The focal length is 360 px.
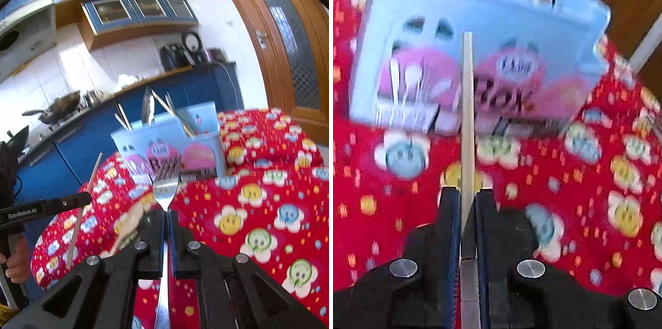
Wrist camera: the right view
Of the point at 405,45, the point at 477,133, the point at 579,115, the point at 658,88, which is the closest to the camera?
the point at 405,45

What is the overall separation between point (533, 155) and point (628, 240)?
10.1 cm

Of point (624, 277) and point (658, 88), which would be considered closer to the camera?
point (624, 277)

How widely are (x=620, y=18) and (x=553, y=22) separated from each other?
4.907 ft

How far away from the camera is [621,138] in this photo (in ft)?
1.134

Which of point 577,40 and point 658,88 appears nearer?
point 577,40

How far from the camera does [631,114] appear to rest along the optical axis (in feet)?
1.348

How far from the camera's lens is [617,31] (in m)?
1.529

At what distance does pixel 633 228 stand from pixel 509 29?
181 mm

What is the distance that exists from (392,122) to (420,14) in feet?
0.267

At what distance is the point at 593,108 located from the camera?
1.257ft

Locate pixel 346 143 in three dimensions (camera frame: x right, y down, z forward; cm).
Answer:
(-9.5, -1.1, 21.0)

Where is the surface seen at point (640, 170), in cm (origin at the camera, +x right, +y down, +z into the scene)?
(13.8, 1.0, 32.6)

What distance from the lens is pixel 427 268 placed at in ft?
0.277

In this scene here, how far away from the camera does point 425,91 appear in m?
0.222

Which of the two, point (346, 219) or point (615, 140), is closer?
point (346, 219)

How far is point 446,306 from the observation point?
7.5 centimetres

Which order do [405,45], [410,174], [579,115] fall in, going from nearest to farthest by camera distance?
[405,45], [410,174], [579,115]

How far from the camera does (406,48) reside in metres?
0.195

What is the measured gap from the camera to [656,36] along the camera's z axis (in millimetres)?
1448

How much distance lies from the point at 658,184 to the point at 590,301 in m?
0.284

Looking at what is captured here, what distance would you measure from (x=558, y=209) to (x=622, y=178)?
0.090m

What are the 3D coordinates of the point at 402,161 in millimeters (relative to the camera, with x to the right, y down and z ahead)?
(-60, -1, 220)
